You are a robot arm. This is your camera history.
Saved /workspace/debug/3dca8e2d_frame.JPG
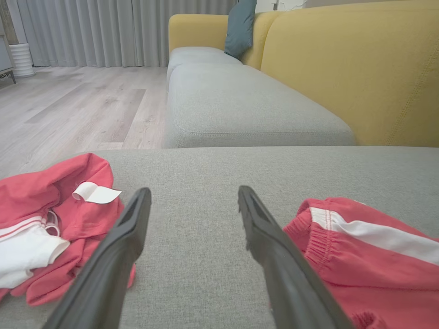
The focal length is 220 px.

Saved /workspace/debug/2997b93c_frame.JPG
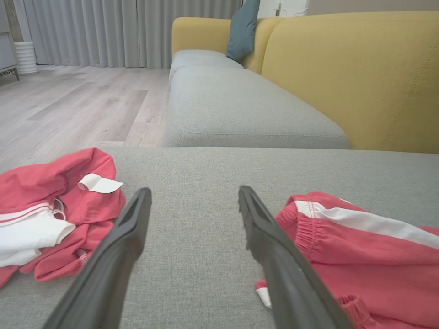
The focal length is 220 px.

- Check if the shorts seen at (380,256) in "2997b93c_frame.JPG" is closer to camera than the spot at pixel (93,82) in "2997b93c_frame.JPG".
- yes
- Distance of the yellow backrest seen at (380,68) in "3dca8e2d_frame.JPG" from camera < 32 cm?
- no
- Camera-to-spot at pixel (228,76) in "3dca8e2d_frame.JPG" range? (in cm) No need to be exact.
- Close to 111 cm.
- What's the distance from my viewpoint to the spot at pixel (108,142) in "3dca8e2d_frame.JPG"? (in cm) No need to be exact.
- Depth: 122 cm.
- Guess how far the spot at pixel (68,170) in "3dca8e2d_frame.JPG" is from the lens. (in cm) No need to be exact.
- Looks like 24 cm.
